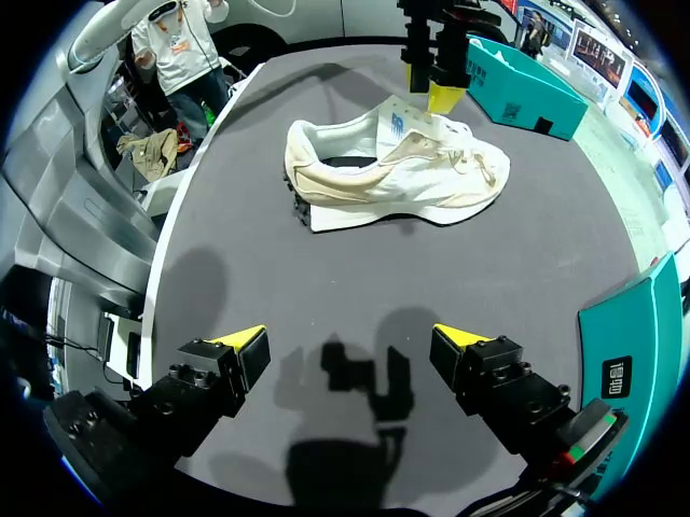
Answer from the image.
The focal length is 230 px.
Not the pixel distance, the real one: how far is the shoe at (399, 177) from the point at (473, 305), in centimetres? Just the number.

15.8

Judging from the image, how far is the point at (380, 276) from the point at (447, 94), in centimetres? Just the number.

19.1

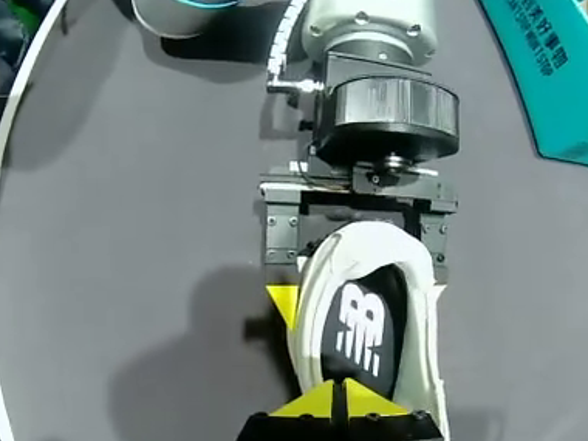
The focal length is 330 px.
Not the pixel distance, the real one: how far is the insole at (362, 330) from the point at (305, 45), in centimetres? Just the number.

20.0

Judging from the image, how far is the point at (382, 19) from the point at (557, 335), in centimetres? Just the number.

33.5

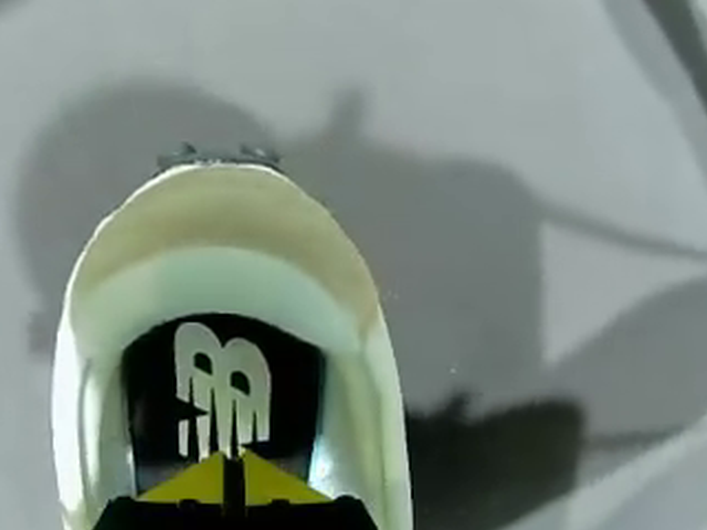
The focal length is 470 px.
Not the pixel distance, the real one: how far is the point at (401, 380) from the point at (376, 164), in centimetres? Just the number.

9.0

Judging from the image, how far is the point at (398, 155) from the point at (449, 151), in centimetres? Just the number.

2.5

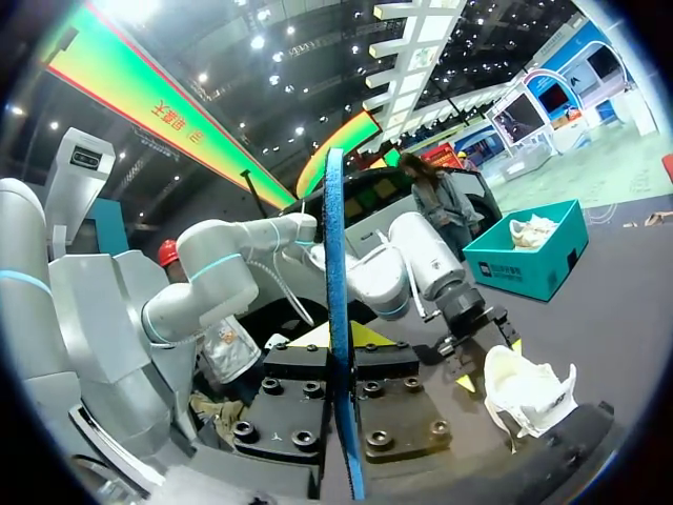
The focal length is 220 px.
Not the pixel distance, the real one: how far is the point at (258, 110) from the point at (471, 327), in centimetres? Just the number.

639.4

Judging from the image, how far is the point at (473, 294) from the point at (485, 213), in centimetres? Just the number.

308.9

